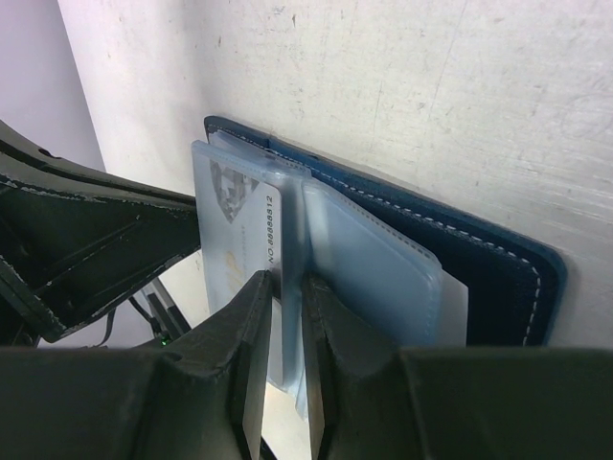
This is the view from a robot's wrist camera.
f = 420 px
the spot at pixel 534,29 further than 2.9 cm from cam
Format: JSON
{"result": true}
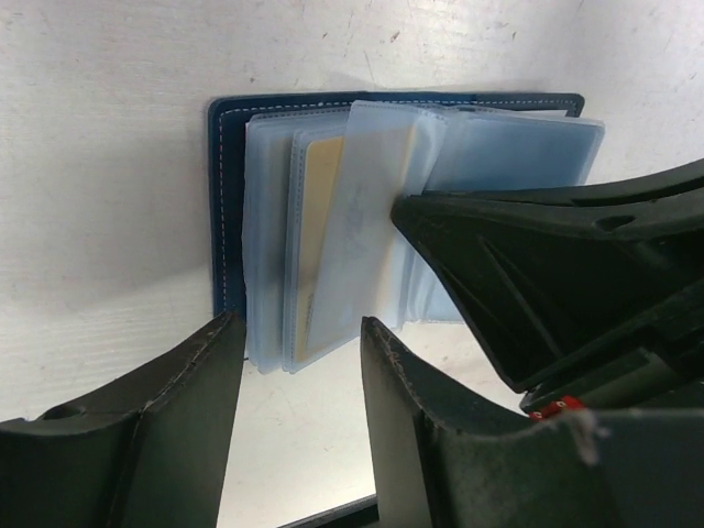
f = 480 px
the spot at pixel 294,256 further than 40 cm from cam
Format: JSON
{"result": false}
